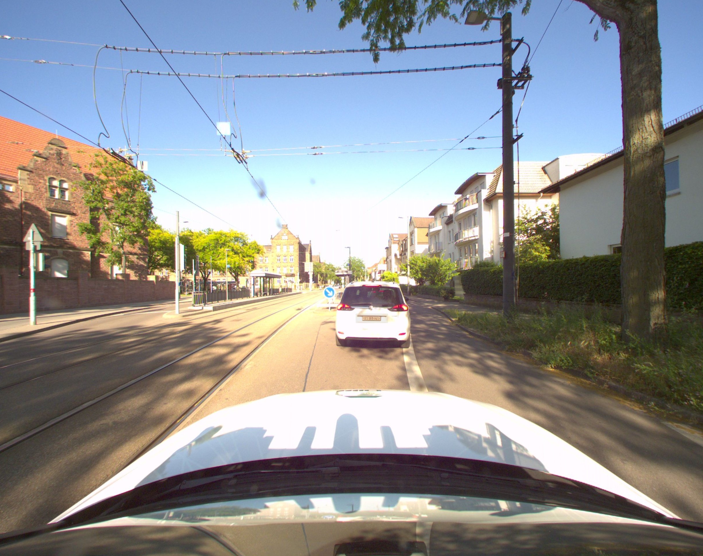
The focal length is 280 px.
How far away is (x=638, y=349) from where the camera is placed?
167 inches

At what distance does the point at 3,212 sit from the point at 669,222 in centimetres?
5023

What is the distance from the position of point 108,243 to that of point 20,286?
1822cm

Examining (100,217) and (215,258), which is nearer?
(100,217)

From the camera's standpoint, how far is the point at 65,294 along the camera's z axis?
19.2 meters

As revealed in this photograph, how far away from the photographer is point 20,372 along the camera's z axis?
544 cm

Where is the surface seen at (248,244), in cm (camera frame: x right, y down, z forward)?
(-2092, -675, 5760)

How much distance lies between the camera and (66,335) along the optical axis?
370 inches

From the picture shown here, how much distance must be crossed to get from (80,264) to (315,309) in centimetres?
3240

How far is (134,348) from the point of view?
7478mm

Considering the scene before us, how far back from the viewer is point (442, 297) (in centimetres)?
2327

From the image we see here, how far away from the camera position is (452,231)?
33.2 m

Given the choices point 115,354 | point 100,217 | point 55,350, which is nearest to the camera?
point 115,354

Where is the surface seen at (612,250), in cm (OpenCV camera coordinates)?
(1554, -159, 1650)

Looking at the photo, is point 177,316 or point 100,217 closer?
point 177,316

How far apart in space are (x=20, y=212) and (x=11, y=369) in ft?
120

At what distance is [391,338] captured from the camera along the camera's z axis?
20.3 ft

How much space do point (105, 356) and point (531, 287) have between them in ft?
48.5

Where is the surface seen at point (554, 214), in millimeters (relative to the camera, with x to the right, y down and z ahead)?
(14041, -4308, 19225)

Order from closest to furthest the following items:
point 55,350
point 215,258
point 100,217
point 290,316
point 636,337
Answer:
point 636,337
point 55,350
point 290,316
point 100,217
point 215,258

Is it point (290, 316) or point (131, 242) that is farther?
point (131, 242)

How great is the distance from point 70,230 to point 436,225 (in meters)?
44.5

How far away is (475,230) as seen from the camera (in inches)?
1010
